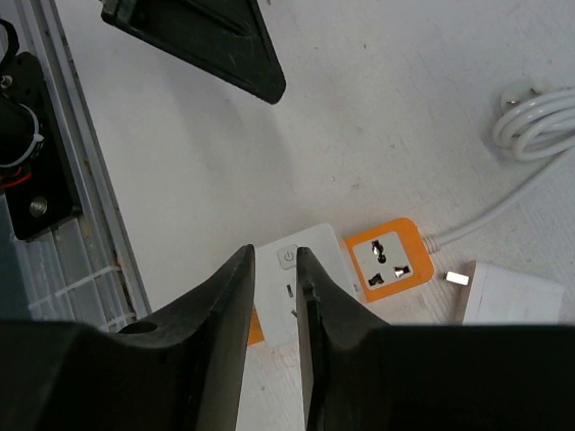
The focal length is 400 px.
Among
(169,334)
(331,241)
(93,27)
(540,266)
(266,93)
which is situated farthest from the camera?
(93,27)

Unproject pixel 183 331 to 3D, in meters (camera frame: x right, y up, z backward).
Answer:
(-0.020, -0.022, -0.075)

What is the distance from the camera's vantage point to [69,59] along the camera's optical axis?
42.5 centimetres

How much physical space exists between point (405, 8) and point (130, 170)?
11.43 inches

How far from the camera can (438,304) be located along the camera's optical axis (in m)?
0.298

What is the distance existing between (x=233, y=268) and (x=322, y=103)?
0.254m

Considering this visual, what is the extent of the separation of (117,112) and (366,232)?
0.273 meters

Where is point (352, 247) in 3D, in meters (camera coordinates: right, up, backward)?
(0.047, -0.023, -0.289)

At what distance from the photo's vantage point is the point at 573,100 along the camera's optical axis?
285 mm

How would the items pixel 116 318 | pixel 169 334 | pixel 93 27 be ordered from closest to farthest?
pixel 169 334, pixel 116 318, pixel 93 27

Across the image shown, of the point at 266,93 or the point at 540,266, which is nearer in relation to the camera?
the point at 266,93

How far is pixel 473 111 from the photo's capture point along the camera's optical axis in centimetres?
31.7

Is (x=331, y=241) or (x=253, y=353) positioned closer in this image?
(x=331, y=241)

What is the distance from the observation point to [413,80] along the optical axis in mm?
333

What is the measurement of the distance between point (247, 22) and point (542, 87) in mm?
249

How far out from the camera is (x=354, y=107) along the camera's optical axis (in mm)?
340

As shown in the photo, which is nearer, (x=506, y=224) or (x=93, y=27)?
(x=506, y=224)

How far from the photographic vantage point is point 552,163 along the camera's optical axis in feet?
0.973

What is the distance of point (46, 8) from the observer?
1.463ft

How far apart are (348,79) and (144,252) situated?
23.7 cm

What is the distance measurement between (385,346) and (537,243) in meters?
0.304

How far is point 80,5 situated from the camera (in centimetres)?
43.4

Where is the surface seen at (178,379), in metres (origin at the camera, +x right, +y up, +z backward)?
(-0.019, -0.028, -0.068)
